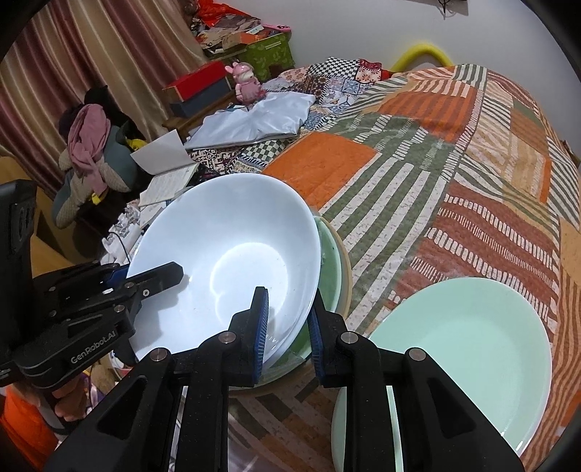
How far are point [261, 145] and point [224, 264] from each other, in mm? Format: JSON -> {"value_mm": 490}
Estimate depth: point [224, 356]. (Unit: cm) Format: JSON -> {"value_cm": 6.8}
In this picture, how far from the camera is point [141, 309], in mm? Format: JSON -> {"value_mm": 132}
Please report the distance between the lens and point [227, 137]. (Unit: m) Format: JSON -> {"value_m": 0.612}
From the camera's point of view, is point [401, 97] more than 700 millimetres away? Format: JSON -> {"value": false}
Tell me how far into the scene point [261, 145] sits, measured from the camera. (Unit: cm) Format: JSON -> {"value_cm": 57.2}
